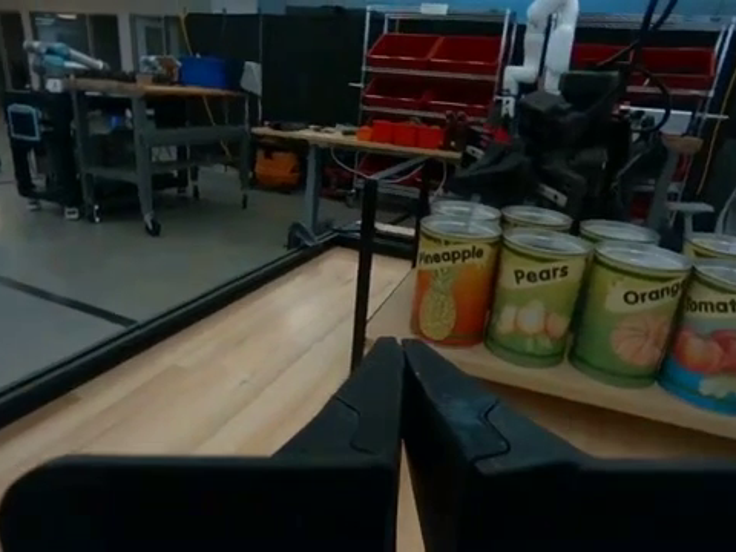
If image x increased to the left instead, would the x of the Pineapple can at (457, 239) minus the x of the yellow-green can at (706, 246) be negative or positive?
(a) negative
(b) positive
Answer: b
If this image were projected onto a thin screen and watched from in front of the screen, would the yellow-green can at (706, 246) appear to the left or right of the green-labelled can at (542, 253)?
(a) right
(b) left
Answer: a
